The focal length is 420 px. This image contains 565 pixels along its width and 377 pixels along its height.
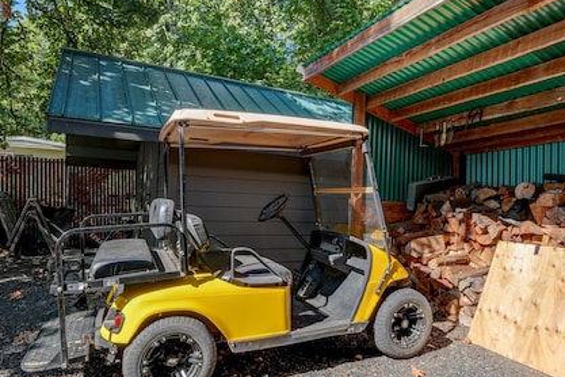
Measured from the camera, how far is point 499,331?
12.2ft

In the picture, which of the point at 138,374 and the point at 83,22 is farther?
the point at 83,22

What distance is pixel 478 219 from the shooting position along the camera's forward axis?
4.94 metres

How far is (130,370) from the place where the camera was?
253 centimetres

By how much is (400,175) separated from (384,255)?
290 centimetres

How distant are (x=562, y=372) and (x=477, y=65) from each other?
282 centimetres

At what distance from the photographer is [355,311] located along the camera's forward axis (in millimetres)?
3249

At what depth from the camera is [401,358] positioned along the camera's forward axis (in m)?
3.44

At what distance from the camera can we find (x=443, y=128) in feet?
19.1

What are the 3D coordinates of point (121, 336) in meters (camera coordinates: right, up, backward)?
(-1.01, -0.93, -2.55)

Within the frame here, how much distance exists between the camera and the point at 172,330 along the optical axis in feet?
8.62

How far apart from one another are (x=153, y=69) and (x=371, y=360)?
19.2 feet

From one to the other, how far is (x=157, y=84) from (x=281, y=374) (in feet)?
16.3

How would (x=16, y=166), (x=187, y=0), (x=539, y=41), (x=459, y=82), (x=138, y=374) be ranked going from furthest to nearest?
(x=187, y=0) > (x=16, y=166) > (x=459, y=82) > (x=539, y=41) > (x=138, y=374)

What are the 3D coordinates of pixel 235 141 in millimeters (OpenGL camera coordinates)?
(-435, 414, -3884)

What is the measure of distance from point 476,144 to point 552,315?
3323mm

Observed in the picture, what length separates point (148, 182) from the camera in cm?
581

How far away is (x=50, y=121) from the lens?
4.46 meters

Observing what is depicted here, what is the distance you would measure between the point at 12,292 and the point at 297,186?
153 inches

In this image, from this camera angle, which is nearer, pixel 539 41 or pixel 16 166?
pixel 539 41

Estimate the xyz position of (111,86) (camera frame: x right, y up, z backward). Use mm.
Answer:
(-2360, 1391, -5944)

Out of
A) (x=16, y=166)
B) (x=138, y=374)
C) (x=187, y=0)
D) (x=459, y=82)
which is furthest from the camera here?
(x=187, y=0)

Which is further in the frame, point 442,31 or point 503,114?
point 503,114
